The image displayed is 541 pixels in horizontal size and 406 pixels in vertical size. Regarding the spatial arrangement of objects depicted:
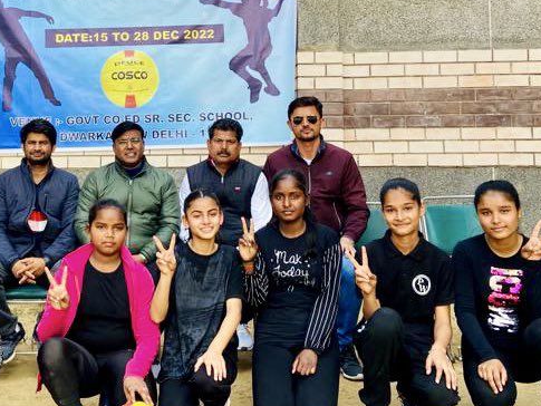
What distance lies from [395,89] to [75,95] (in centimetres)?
267

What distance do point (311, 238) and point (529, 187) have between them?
3.26 m

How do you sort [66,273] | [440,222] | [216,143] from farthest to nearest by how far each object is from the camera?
[440,222] → [216,143] → [66,273]

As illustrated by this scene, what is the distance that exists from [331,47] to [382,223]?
1.75 m

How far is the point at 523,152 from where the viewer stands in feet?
21.1

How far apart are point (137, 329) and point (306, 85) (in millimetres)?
3294

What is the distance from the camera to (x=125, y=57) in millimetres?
5972

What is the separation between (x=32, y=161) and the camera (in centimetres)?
482

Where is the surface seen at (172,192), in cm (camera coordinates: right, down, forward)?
(-65, -7, 484)

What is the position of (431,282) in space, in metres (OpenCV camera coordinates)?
(0.75, 0.38, 3.67)

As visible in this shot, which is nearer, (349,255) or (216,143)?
(349,255)

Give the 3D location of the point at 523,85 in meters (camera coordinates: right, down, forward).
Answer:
(2.08, -0.98, 6.44)

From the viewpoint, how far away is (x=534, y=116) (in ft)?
21.1

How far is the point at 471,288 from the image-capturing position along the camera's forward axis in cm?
370

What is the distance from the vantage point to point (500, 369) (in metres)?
3.48

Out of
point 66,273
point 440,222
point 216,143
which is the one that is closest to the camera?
point 66,273

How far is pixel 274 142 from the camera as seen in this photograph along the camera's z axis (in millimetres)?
6053

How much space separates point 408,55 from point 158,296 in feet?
12.4

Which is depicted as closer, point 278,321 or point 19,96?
point 278,321

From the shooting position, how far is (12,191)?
482 cm

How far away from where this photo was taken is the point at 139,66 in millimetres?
5977

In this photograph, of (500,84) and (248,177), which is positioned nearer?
(248,177)

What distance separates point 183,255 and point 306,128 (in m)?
1.64
